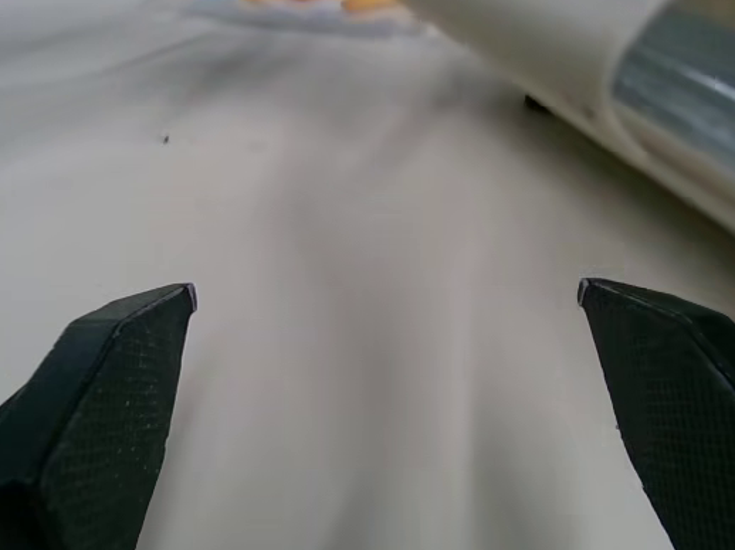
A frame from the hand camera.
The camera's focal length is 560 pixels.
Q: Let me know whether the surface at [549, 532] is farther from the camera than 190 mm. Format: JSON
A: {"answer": false}
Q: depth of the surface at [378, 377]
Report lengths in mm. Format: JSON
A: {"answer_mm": 157}
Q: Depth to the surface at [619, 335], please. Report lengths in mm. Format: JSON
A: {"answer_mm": 91}
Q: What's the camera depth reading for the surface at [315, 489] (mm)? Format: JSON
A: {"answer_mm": 131}
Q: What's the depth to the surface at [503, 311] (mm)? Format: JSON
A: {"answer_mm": 177}
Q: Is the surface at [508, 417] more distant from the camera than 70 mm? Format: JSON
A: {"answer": true}
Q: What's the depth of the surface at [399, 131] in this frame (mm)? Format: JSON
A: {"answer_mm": 271}
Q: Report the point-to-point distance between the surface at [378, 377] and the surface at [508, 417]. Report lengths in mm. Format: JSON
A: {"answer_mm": 36}
